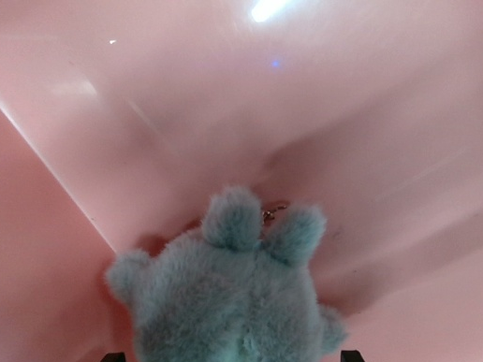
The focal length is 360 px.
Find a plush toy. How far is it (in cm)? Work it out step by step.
Location: (233, 329)
Opposite edges: (138, 358), (313, 285)
Size in the image = sqrt((313 - 138)^2 + (358 - 285)^2) = 190 px
Actual size: about 7.8 cm
Distance from the camera = focal length * actual size / size in the image = 360 * 7.8 / 190 = 14.8 cm
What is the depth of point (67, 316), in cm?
16.2
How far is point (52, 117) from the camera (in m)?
0.166
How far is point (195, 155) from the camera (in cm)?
17.0
